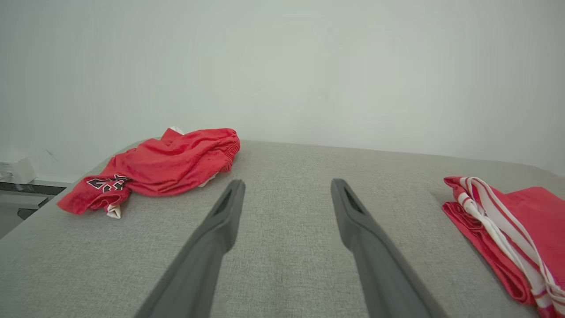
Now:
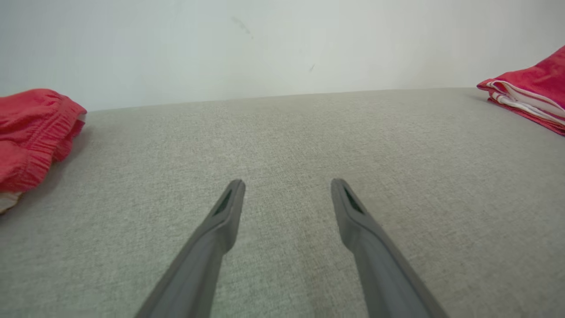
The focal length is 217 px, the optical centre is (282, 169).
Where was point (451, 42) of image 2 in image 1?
[508, 121]
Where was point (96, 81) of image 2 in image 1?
[227, 118]
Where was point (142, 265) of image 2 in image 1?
[272, 211]
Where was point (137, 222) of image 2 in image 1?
[268, 196]
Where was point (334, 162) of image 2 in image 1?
[368, 192]
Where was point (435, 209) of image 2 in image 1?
[420, 227]
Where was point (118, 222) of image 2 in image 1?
[260, 194]
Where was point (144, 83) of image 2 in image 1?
[254, 124]
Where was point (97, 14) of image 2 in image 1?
[240, 81]
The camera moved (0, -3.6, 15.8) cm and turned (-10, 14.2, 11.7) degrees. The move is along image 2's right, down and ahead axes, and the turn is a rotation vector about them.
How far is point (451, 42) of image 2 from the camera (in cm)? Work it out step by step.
Same point in image 1: (508, 121)
Lens distortion: too large to triangulate
Depth by eye ≈ 59.7 cm
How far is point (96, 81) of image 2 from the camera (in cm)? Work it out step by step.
Same point in image 1: (227, 118)
Lens distortion: too large to triangulate
Depth by eye ≈ 39.0 cm
